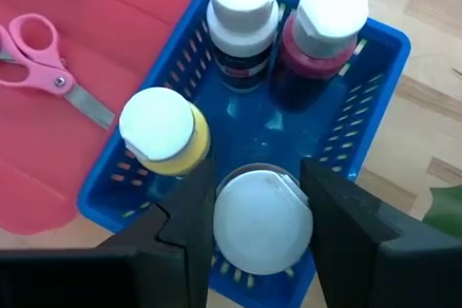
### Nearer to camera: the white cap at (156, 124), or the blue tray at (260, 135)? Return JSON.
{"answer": "white cap"}

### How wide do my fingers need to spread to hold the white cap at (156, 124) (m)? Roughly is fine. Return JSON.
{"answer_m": 0.03}

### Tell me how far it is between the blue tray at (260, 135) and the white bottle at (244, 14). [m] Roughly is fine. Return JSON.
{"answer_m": 0.11}

